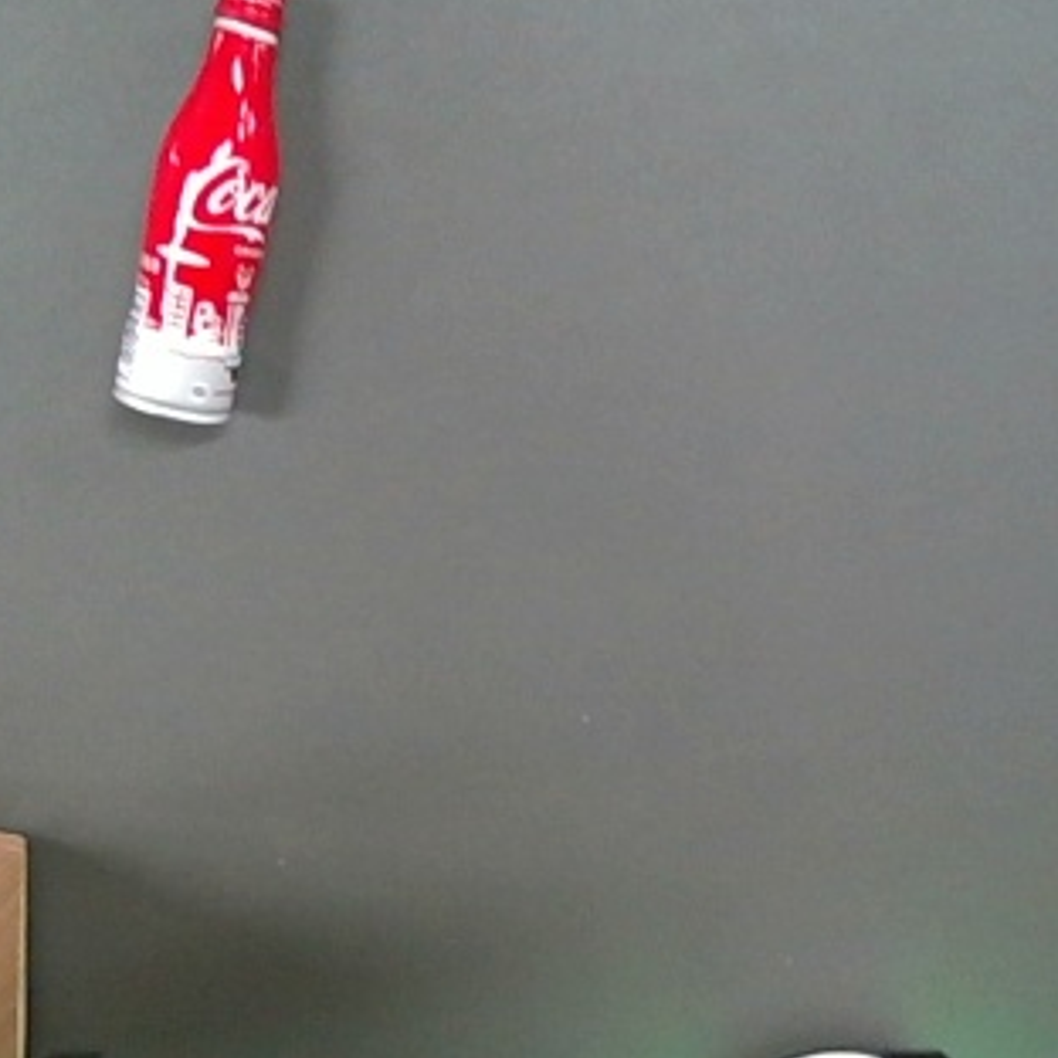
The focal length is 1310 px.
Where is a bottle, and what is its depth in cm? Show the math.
Pixel: (215, 188)
Endpoints: (155, 186), (274, 212)
Apparent size = sqrt((274 - 155)**2 + (212 - 186)**2) = 122 px
Real size ~ 5.1 cm
Depth = focal length * real size / apparent size = 1310 * 5.1 / 122 = 54.8 cm
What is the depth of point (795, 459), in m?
0.65
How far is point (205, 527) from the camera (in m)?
0.64
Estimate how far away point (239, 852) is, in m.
0.69
